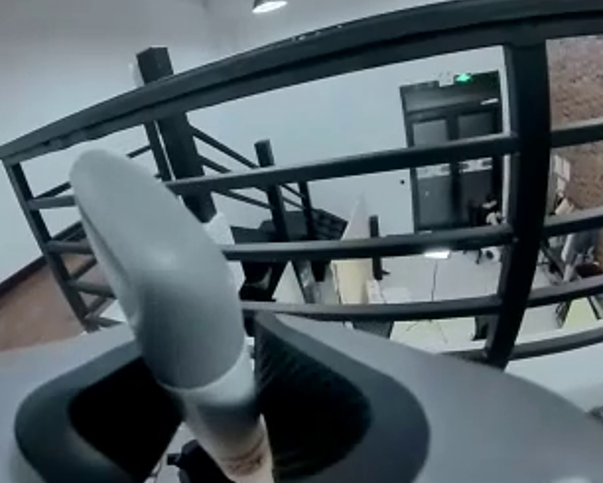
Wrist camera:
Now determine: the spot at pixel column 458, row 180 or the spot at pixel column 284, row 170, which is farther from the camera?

spot at pixel column 458, row 180

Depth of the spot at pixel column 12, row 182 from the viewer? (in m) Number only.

0.74

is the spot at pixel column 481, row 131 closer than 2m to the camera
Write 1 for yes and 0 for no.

0

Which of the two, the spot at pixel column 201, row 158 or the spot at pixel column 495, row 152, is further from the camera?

spot at pixel column 201, row 158

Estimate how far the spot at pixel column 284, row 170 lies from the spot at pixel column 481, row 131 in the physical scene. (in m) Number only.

6.22

